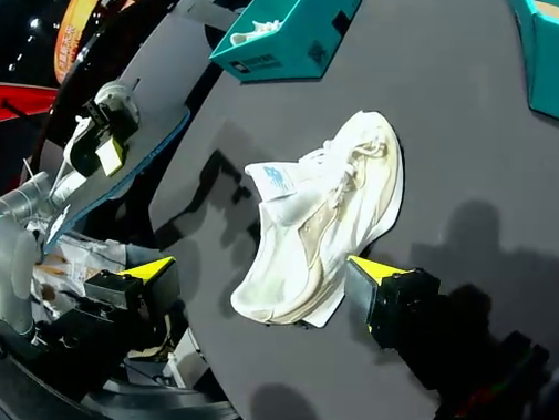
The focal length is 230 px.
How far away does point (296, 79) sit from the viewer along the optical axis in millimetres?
481

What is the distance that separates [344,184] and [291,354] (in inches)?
9.75

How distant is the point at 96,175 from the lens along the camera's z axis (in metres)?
0.206

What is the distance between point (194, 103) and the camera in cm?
233.3

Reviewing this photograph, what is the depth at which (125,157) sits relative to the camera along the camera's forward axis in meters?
0.196

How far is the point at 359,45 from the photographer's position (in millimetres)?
369

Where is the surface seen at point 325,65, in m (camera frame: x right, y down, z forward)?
(0.102, -0.293, 0.414)

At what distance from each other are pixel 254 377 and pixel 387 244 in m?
0.293

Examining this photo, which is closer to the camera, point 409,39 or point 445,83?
point 445,83

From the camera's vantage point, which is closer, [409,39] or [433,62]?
[433,62]

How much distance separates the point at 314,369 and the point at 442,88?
0.422 metres

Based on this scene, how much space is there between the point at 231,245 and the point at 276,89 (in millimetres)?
383

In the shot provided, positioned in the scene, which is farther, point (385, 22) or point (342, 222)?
point (385, 22)

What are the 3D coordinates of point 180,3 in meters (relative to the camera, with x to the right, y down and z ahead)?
(-1.053, -2.216, 1.648)

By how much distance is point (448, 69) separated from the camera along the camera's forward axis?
0.234 meters

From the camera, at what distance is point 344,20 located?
0.392m

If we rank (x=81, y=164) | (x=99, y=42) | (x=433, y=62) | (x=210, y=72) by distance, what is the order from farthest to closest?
1. (x=210, y=72)
2. (x=99, y=42)
3. (x=433, y=62)
4. (x=81, y=164)

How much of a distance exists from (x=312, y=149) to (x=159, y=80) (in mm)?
2405

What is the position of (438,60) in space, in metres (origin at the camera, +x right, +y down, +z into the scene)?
(0.257, -0.217, 0.246)

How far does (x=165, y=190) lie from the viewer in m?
0.841

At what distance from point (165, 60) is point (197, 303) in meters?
2.493

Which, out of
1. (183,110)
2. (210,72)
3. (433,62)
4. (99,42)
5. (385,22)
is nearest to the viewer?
(183,110)

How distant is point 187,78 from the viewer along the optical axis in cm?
214.8
